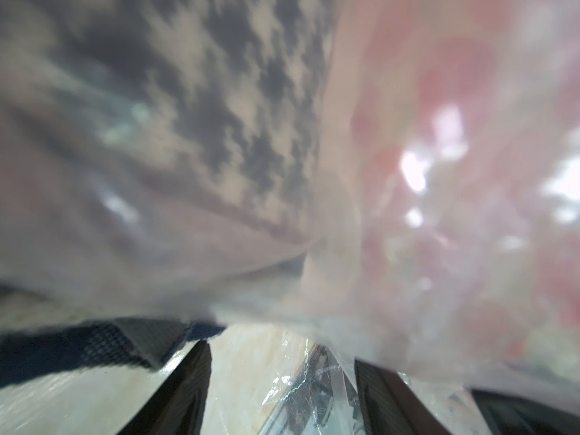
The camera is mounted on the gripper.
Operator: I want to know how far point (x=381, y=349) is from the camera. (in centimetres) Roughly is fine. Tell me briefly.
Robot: Along the camera's viewing axis, point (x=381, y=349) is 18 centimetres out.
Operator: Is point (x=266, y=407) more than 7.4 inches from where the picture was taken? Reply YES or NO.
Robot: YES
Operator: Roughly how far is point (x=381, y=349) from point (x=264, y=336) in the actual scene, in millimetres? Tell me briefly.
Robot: Taking depth into account, point (x=381, y=349) and point (x=264, y=336) are 165 millimetres apart.
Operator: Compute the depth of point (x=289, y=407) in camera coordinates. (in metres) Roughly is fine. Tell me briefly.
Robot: The camera sees point (x=289, y=407) at a depth of 0.35 metres.
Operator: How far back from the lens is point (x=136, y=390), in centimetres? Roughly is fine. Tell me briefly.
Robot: The range from the camera to point (x=136, y=390) is 18 centimetres.
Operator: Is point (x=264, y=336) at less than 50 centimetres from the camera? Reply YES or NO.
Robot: YES
